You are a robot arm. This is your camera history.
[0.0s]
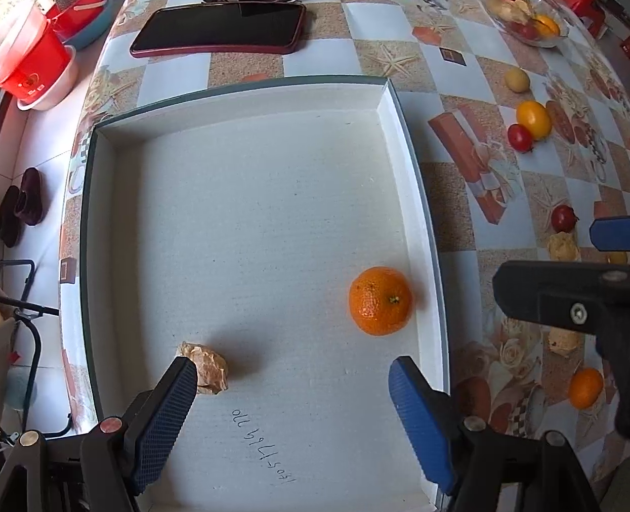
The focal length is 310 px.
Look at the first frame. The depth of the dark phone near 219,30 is 8 inches.
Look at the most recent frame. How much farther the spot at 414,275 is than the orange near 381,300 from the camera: 1 inch.
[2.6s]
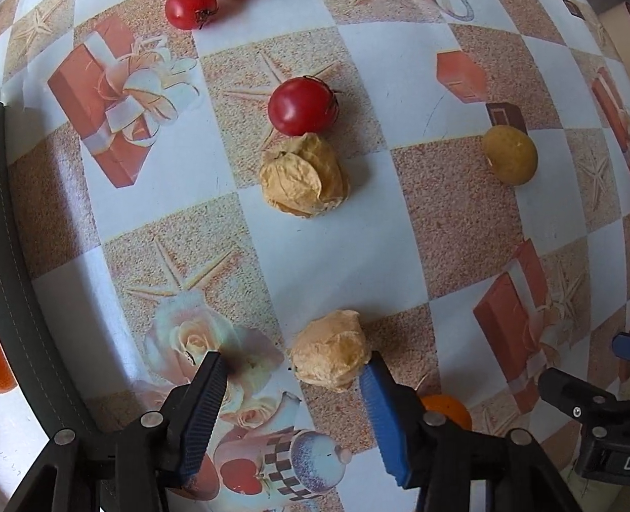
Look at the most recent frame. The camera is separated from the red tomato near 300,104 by 4 inches.
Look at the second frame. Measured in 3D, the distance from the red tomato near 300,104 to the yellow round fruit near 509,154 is 3 inches.
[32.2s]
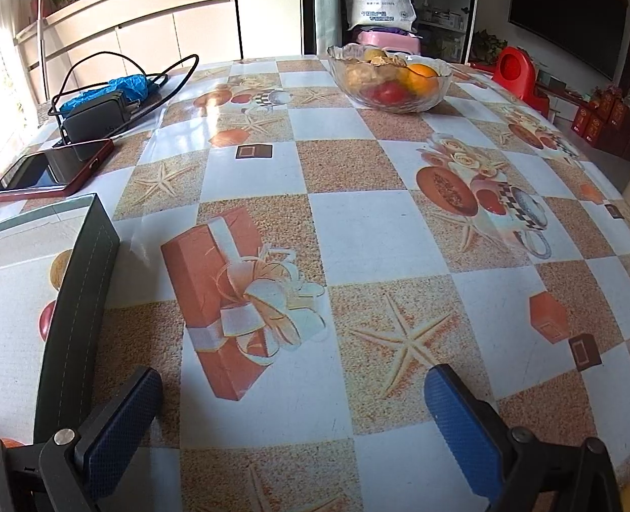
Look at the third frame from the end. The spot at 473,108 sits 8 inches from the camera.
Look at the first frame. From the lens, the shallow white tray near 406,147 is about 7 inches away.
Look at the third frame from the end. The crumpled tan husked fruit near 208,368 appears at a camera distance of 6 inches.
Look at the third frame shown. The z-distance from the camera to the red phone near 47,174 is 8 inches.
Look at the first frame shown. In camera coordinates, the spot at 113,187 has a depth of 7 inches.
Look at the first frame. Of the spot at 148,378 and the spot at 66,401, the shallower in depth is the spot at 148,378.
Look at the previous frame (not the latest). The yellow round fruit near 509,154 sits 4 inches from the camera.
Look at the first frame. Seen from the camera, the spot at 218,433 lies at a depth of 6 inches.
